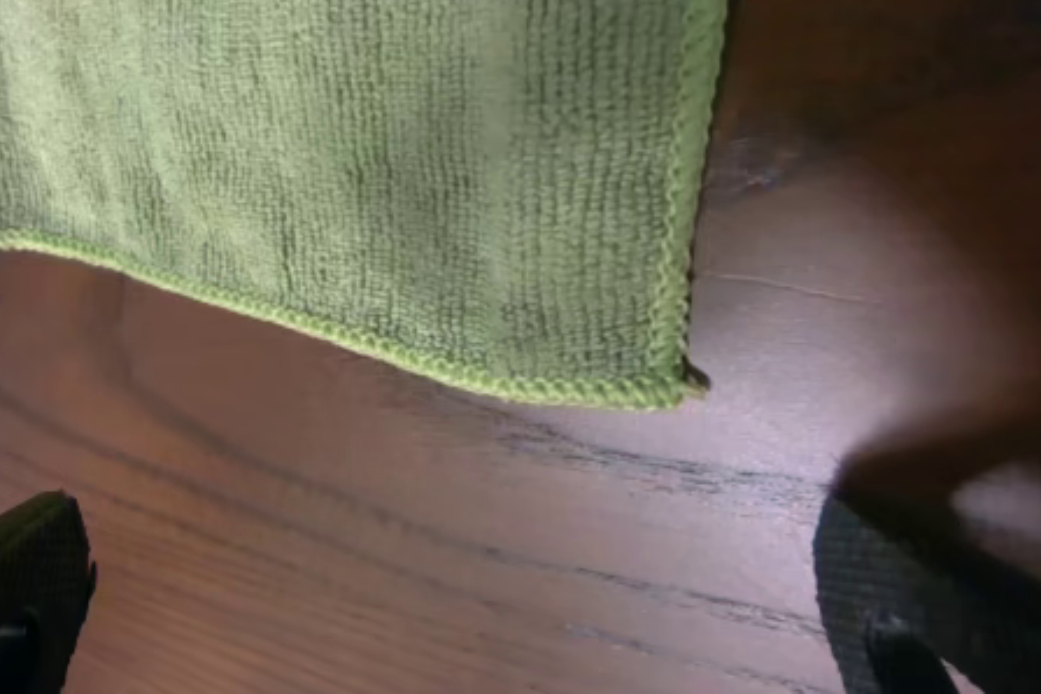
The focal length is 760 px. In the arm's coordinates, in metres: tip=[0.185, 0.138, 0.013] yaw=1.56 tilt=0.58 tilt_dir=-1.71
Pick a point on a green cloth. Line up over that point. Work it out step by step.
Green cloth: pixel (301, 85)
Where the gripper would land: (542, 442)
Offset right in the picture ≈ -0.044 m
Offset up in the picture ≈ 0.052 m
Picture right, in the arm's axes = (cos(yaw), sin(yaw)) = (cos(1.56), sin(1.56)) = (0.011, 1.000)
Picture up, in the arm's axes = (-sin(yaw), cos(yaw)) = (-1.000, 0.011)
Move = offset right × picture right + offset up × picture up = -0.044 × (0.011, 1.000) + 0.052 × (-1.000, 0.011) = (-0.052, -0.043) m
Target = tip + move = (0.185, 0.138) + (-0.052, -0.043) = (0.133, 0.095) m
Length of the move = √((-0.052)² + (-0.043)²) = 0.067 m
Lined up already (within 0.02 m)? 0.067 ≥ 0.02, so no
